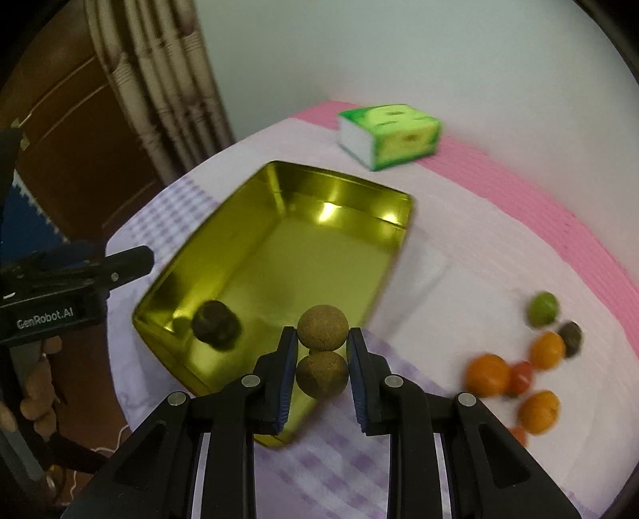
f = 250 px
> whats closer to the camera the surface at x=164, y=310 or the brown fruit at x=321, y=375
brown fruit at x=321, y=375
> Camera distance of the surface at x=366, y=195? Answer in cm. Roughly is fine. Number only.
24
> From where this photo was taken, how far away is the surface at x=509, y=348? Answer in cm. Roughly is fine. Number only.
17
